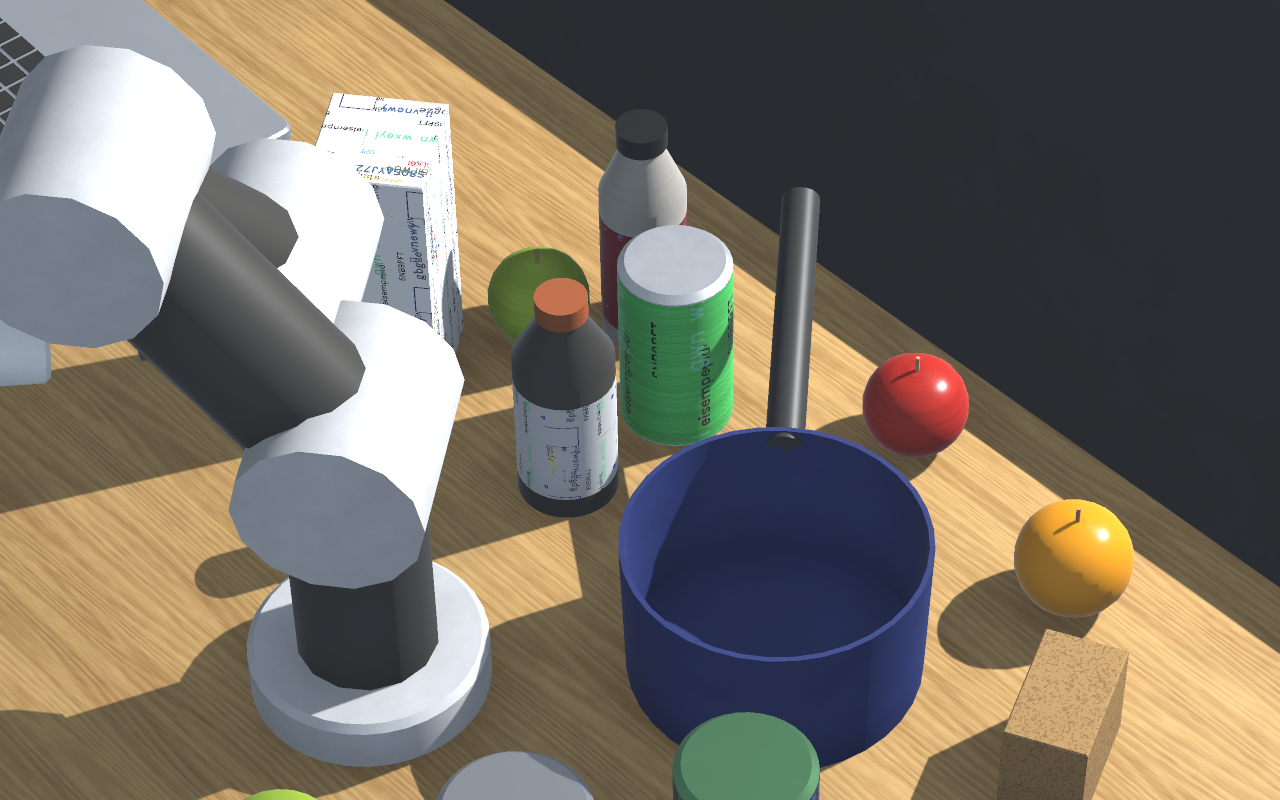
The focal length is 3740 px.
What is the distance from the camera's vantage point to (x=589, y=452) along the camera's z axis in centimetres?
211.4

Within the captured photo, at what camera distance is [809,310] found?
211.3 centimetres

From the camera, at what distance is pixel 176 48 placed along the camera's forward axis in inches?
95.54

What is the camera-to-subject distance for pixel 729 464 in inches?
81.69

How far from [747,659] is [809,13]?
712 mm

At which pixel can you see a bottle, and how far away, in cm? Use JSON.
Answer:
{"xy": [565, 405], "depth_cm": 208.2}

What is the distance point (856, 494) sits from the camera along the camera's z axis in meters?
2.076

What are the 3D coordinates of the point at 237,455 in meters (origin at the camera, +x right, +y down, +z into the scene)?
(-0.235, 0.032, 2.186)

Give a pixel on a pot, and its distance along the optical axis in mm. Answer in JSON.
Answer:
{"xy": [779, 560], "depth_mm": 2117}

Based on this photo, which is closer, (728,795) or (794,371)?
(728,795)

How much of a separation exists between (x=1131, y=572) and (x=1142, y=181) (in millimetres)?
368

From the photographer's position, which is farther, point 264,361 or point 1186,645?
point 1186,645

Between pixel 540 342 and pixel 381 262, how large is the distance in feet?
0.387

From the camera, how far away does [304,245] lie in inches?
76.15

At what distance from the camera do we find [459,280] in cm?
222.8

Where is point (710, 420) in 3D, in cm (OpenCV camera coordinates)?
(4.1, 1.2, 217.5)

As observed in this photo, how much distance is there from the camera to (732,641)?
2.075 metres

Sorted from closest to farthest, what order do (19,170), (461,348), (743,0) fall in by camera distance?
1. (19,170)
2. (461,348)
3. (743,0)

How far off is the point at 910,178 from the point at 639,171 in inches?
17.10
